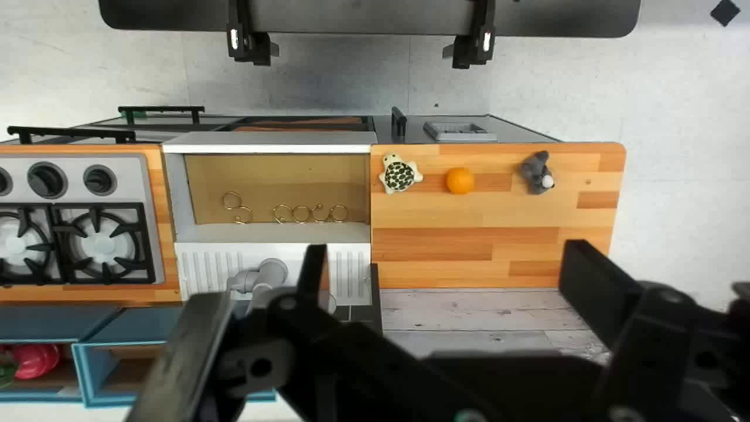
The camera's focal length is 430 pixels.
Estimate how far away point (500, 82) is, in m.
1.182
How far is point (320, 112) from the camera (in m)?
1.233
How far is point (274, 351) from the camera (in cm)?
11.2
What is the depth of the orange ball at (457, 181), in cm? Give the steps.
Actual span ≈ 4.4 cm
Edges: (446, 181), (474, 181)
Apparent span = 474 - 446 = 28 px
Distance = focal length * actual span / apparent span = 430 * 4.4 / 28 = 67.6 cm
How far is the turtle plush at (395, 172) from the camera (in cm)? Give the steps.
Actual span ≈ 6.1 cm
Edges: (380, 180), (414, 163)
Apparent span = sqrt((414 - 380)^2 + (180 - 163)^2) = 38 px
Distance = focal length * actual span / apparent span = 430 * 6.1 / 38 = 69.0 cm
